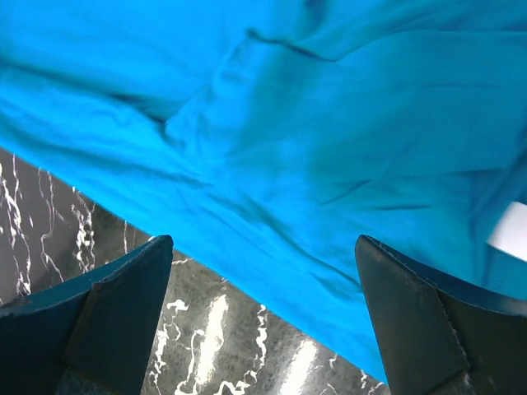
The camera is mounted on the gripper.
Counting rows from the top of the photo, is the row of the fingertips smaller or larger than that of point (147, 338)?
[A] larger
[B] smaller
[B] smaller
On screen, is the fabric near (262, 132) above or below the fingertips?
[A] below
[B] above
[B] above
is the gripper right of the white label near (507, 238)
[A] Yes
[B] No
[B] No
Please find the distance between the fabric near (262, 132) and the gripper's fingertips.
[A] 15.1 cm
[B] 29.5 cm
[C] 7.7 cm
[C] 7.7 cm
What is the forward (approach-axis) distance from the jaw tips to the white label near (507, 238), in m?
0.008 m
